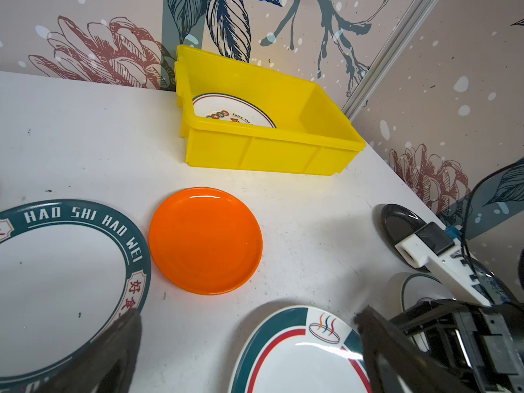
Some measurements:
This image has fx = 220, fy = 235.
[request] Pretend the robot grabs the green-and-red-rimmed plate at pixel (301,354) and brings it to the orange plate at pixel (205,232). Does the gripper carry it left or right in the frame? Answer in JSON.
[reply] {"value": "left"}
[request] I need the bright yellow rectangular plastic bin at pixel (314,142) lined up with the gripper without moving the gripper. Should I move it left or right, as it appears in the image? Answer in JSON.
[reply] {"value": "left"}
[request] does moving the bright yellow rectangular plastic bin at pixel (314,142) to the green-and-red-rimmed plate at pixel (301,354) mean bringing it closer to the camera or farther from the camera? Answer in JSON.
[reply] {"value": "closer"}
[request] In the image, should the bright yellow rectangular plastic bin at pixel (314,142) move up or down to reach the teal-rimmed plate at pixel (44,273)? Answer in JSON.
[reply] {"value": "down"}
[request] To reach the orange plate at pixel (205,232), which way would the teal-rimmed plate at pixel (44,273) need to slide across the image, right or left? Answer in JSON.
[reply] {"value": "right"}
[request] which direction in depth does the teal-rimmed plate at pixel (44,273) travel to get to the bright yellow rectangular plastic bin at pixel (314,142): farther from the camera or closer to it? Answer in JSON.
[reply] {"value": "farther"}
